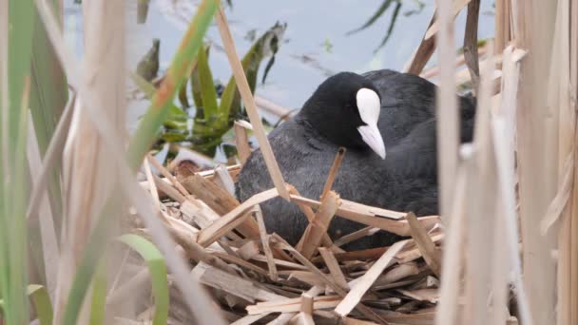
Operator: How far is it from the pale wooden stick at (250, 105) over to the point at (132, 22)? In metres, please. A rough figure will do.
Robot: approximately 0.4m
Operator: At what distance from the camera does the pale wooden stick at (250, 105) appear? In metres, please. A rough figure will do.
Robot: approximately 1.6m
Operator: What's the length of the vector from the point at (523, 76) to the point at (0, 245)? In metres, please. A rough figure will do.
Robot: approximately 0.5m
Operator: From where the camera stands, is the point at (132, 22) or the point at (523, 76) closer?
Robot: the point at (132, 22)
